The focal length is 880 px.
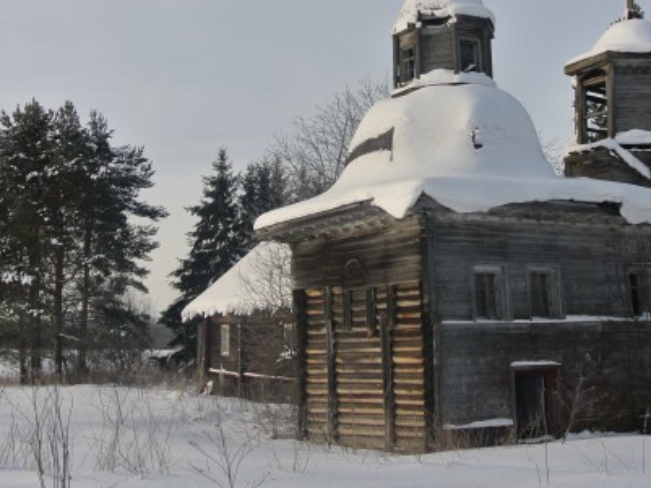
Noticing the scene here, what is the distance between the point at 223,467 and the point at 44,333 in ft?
95.9

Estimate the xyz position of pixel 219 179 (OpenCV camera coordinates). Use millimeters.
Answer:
(-5351, -3357, 46186)

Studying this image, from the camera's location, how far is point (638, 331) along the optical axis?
16.7m

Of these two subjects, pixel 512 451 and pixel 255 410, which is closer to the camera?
pixel 512 451

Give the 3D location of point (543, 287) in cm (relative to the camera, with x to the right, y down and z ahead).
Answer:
(400, 82, 1602)

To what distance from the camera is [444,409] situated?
48.1 ft

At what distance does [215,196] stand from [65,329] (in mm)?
12709

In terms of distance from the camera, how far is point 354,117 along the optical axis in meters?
31.4

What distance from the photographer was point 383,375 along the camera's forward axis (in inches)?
625

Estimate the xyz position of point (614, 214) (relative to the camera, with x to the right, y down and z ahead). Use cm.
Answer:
(538, -53, 1601)

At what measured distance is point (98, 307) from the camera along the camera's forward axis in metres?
36.7

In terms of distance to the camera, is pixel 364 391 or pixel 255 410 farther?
pixel 255 410

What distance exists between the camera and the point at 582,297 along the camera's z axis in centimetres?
1615

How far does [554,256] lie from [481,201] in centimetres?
246

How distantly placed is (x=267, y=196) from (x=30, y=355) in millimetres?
16072

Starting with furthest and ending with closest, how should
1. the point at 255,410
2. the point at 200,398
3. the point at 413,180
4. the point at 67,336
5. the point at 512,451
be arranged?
the point at 67,336, the point at 200,398, the point at 255,410, the point at 413,180, the point at 512,451

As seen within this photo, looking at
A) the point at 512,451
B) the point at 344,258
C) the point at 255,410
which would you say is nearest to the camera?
the point at 512,451

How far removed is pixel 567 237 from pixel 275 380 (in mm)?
13313

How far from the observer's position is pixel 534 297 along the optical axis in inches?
626

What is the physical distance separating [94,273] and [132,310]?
256 centimetres

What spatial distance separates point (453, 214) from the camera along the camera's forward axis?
585 inches

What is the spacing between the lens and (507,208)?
14.9 meters

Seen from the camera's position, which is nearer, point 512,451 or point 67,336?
point 512,451
